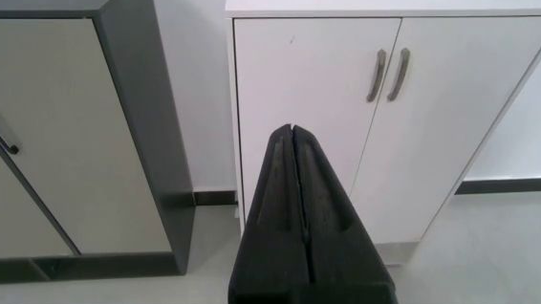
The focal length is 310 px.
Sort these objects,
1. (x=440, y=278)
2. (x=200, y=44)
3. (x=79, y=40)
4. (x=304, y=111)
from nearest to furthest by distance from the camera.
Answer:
(x=79, y=40), (x=304, y=111), (x=200, y=44), (x=440, y=278)

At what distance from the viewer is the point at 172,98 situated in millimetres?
891

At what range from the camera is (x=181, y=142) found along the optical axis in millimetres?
999

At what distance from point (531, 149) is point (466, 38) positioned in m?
0.976

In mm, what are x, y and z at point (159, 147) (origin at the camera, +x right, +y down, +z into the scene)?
(-276, -11, 770)

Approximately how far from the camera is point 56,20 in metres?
0.459

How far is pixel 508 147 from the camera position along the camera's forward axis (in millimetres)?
1224

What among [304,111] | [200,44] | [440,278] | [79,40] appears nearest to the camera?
[79,40]

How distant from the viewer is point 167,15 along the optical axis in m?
0.751

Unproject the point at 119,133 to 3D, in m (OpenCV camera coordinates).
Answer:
(-0.299, -0.037, 0.614)

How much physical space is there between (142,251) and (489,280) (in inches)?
45.95

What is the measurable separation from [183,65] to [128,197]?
373mm

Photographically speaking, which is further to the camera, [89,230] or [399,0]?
[89,230]

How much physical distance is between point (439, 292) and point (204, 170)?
91.0 centimetres

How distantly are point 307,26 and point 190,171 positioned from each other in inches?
29.26

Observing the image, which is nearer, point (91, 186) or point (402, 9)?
point (402, 9)

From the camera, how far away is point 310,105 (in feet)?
2.112

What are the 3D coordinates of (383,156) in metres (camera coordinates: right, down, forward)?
(0.276, 0.010, 0.763)

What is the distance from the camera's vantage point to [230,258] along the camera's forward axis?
1.075 metres

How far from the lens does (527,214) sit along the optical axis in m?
1.261

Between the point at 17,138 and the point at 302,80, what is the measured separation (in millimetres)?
567

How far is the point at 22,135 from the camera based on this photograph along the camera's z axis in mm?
594

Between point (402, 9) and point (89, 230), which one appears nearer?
point (402, 9)
